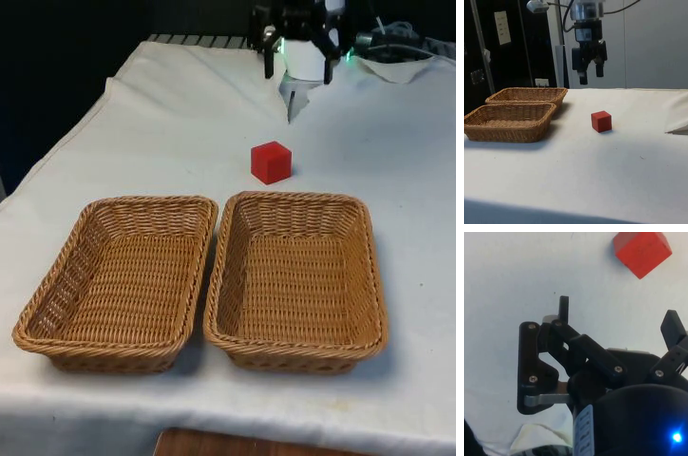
Operator: Range to the cube at <642, 251>?
Robot: 33.6cm.
Operator: Find the depth of the surface at <518, 436>.
Robot: 69.7cm.
Operator: Would you say the surface at <465, 239> is behind the surface at <469, 436>, depth-wise, from the camera's view?
Robot: No.
Operator: what depth is the surface at <505, 411> at
Robot: 65.1cm.
Operator: depth of the surface at <676, 253>
Robot: 38.9cm.
Operator: Need depth of the surface at <680, 314> from the camera.
Robot: 45.4cm.
Operator: Compute the norm of the vector from the cube at <642, 251> to the surface at <680, 314>.
Robot: 16.0cm.
